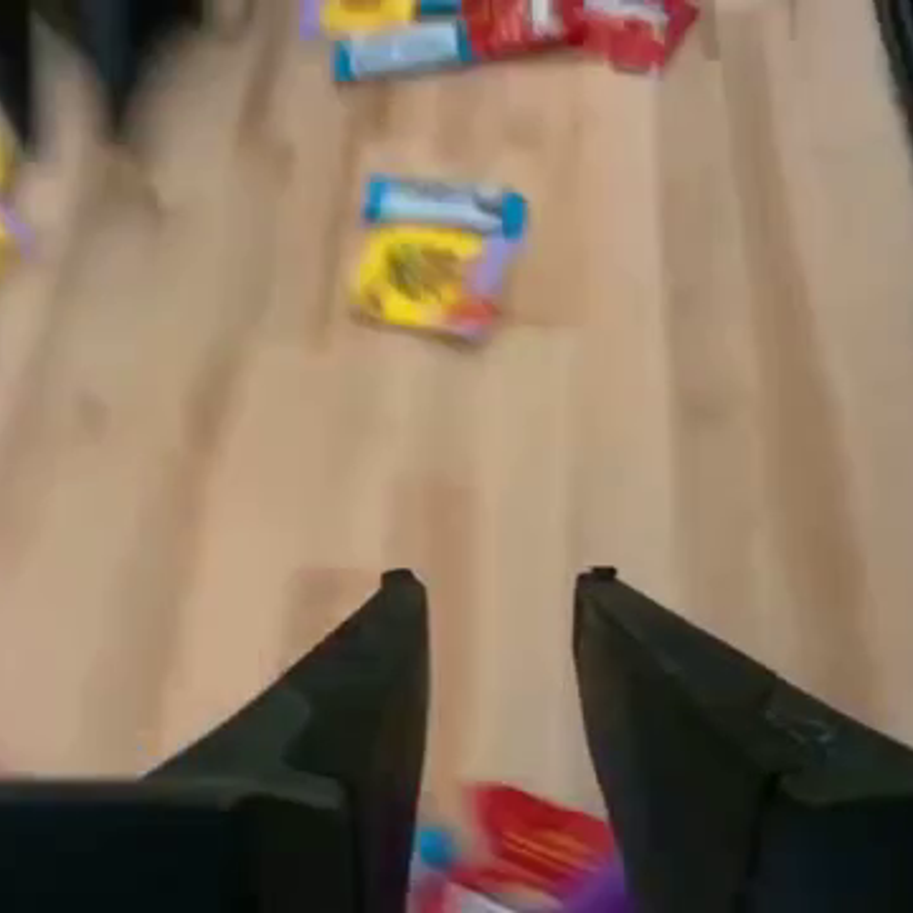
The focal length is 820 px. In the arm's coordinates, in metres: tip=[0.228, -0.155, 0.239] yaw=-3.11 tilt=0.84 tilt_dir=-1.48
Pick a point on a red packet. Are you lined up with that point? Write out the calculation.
Red packet: pixel (531, 838)
Where the gripper would land if it went straight down: (503, 802)
Error right in the image ≈ 0.010 m
Error up in the image ≈ -0.013 m
Image right, in the arm's axes = (cos(yaw), sin(yaw)) = (cos(-3.11), sin(-3.11)) = (-1.000, -0.032)
Image up, in the arm's axes = (-sin(yaw), cos(yaw)) = (0.032, -1.000)
Move = error right × image right + error up × image up = 0.010 × (-1.000, -0.032) + (-0.013) × (0.032, -1.000) = (-0.010, 0.013) m
Target = tip + move = (0.228, -0.155) + (-0.010, 0.013) = (0.218, -0.142) m
Distance to move = √((-0.010)² + 0.013²) = 0.016 m
Lined up (within 0.02 m)? 0.016 < 0.02, so yes
